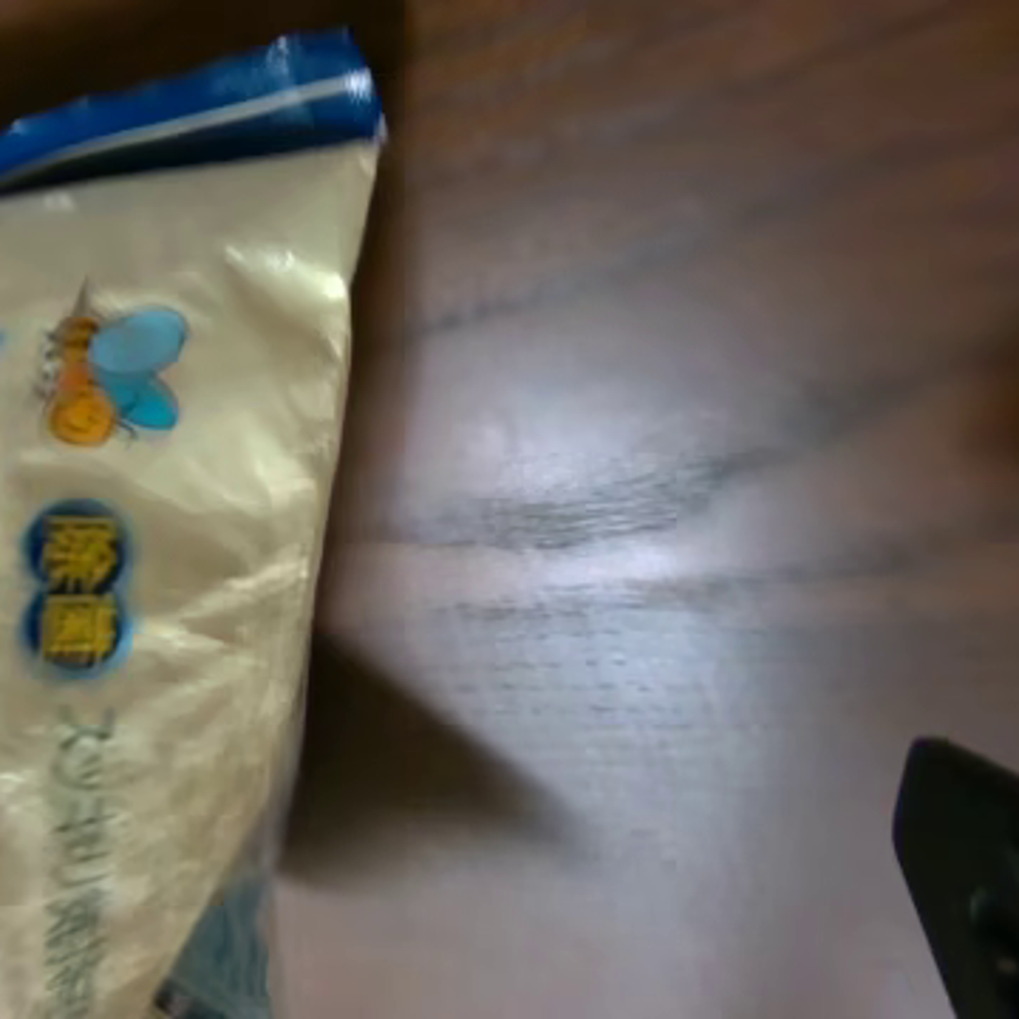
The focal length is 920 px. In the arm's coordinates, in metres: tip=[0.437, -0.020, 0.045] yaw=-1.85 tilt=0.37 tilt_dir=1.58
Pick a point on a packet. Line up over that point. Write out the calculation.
Packet: at (18, 326)
Spot straight below the gripper: (528, 552)
Gap right in the image: about -0.057 m
Gap up in the image: about 0.041 m
Image right, in the arm's axes = (cos(yaw), sin(yaw)) = (cos(-1.85), sin(-1.85)) = (-0.276, -0.961)
Image up, in the arm's axes = (-sin(yaw), cos(yaw)) = (0.961, -0.276)
Move = gap right * image right + gap up * image up = -0.057 * (-0.276, -0.961) + 0.041 * (0.961, -0.276) = (0.055, 0.043) m
New position = tip + move = (0.437, -0.020) + (0.055, 0.043) = (0.492, 0.023) m
Distance to move = sqrt(0.055^2 + 0.043^2) = 0.070 m
Lined up before moving (within 0.02 m)? 0.070 >= 0.02, so no
